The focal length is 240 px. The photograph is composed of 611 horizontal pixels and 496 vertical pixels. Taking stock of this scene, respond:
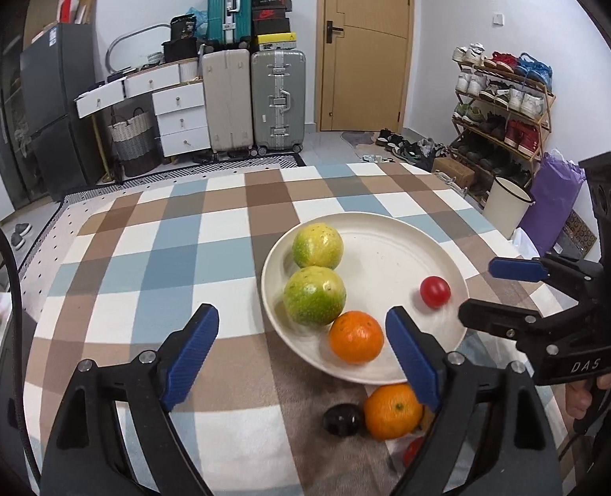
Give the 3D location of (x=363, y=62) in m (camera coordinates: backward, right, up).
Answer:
(-1.586, 0.506, 1.575)

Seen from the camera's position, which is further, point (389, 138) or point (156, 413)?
point (389, 138)

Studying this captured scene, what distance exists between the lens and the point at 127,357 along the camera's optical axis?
15.8 centimetres

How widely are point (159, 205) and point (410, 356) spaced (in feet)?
1.26

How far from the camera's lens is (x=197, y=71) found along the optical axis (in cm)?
109.8

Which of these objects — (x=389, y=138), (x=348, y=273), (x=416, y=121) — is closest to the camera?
(x=348, y=273)

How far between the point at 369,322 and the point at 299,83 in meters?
1.53

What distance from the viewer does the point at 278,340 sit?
0.625 feet

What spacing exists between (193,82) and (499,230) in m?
1.89

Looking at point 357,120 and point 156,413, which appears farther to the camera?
point 357,120

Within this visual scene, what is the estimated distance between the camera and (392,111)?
1955 mm

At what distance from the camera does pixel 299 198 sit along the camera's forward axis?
351mm

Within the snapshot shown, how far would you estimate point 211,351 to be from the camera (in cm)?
17.7

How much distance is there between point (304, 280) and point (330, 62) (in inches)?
81.82

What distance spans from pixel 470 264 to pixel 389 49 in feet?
7.27

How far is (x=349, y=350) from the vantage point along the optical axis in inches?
6.07

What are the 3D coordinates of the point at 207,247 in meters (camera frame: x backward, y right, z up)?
(-0.268, -0.114, 0.000)

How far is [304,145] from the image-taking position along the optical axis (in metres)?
1.70

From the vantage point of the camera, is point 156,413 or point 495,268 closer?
point 156,413

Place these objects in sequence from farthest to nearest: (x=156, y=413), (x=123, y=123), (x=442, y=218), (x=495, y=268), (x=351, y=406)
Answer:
(x=123, y=123), (x=442, y=218), (x=495, y=268), (x=351, y=406), (x=156, y=413)

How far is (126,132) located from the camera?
112.9 cm

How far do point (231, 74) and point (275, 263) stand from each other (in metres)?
1.45

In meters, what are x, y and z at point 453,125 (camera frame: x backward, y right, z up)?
(-1.481, 1.173, 0.958)
